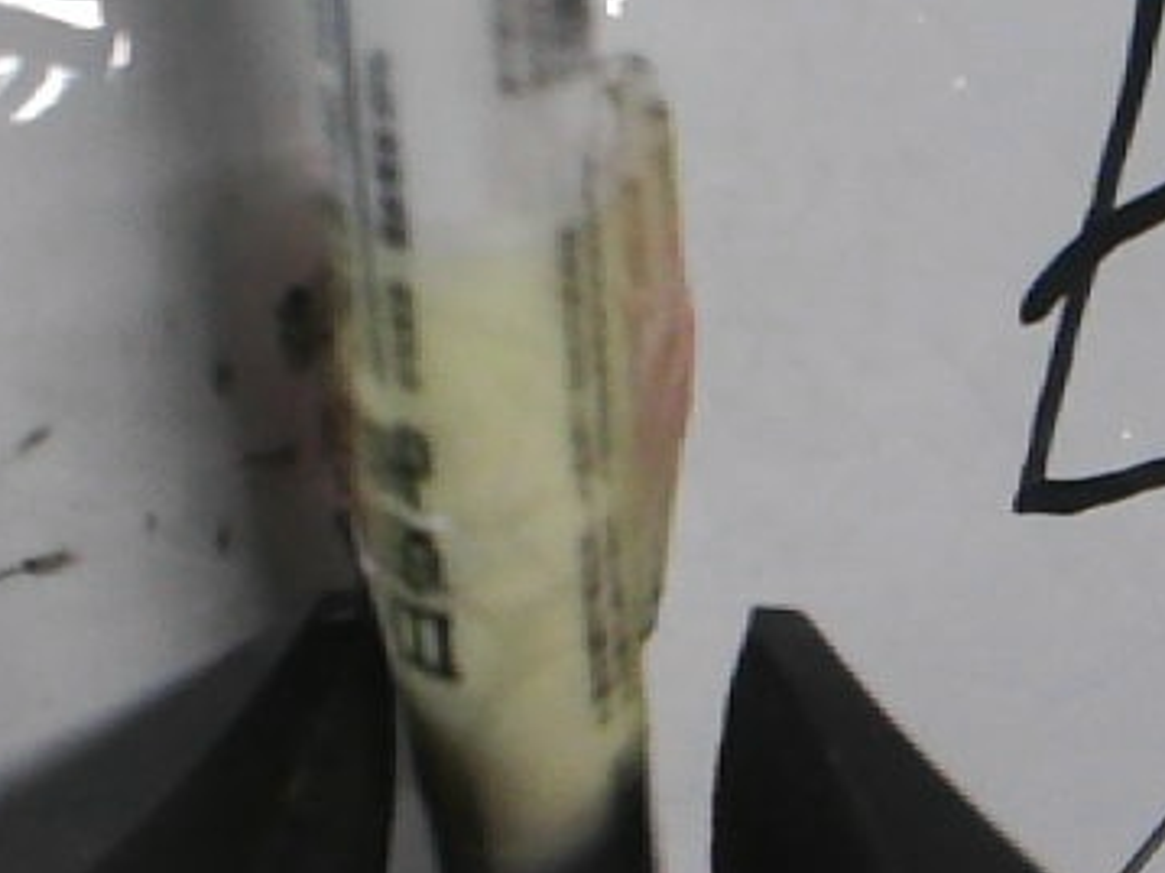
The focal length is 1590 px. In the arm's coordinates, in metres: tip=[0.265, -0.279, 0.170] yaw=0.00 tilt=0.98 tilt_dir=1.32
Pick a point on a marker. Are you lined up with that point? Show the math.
Marker: at (514, 319)
Spot straight below the gripper: (551, 724)
Gap right in the image ≈ -0.017 m
Gap up in the image ≈ 0.010 m
Image right, in the arm's axes = (cos(yaw), sin(yaw)) = (cos(0.00), sin(0.00)) = (1.000, 0.000)
Image up, in the arm's axes = (-sin(yaw), cos(yaw)) = (0.000, 1.000)
Move = gap right × image right + gap up × image up = -0.017 × (1.000, 0.000) + 0.010 × (0.000, 1.000) = (-0.017, 0.010) m
Goal = tip + move = (0.265, -0.279) + (-0.017, 0.010) = (0.248, -0.269) m
Length of the move = √((-0.017)² + 0.010²) = 0.01972 m
Lined up (within 0.02 m)? 0.01972 < 0.02, so yes
